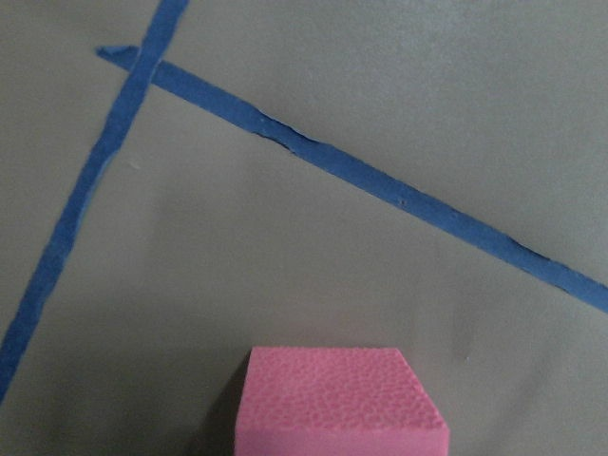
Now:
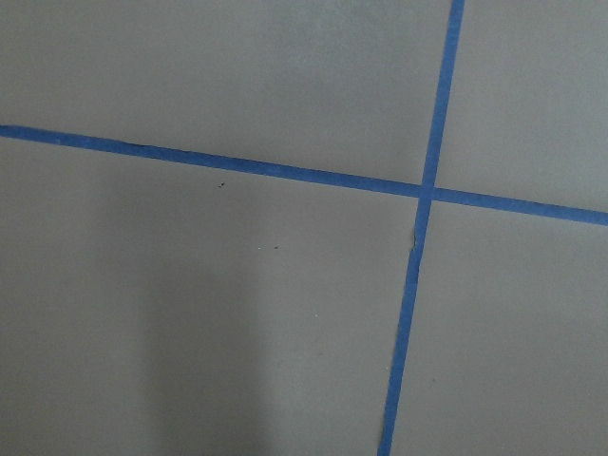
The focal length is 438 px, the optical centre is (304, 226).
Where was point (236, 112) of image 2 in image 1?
out of view
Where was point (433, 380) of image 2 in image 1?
out of view
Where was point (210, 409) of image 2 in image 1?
out of view
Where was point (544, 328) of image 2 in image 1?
out of view
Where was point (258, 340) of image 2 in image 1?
out of view
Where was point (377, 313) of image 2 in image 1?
out of view
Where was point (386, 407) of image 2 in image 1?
out of view
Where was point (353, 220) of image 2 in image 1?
out of view
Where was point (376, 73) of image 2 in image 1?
out of view
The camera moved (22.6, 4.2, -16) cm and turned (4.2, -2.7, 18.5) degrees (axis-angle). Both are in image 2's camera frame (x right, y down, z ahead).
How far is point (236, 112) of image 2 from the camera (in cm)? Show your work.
Match in image 1: out of view, so can't triangulate
Depth by eye ≈ 34.2 cm
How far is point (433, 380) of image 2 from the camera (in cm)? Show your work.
Match in image 1: out of view, so can't triangulate
Depth by eye ≈ 34.9 cm
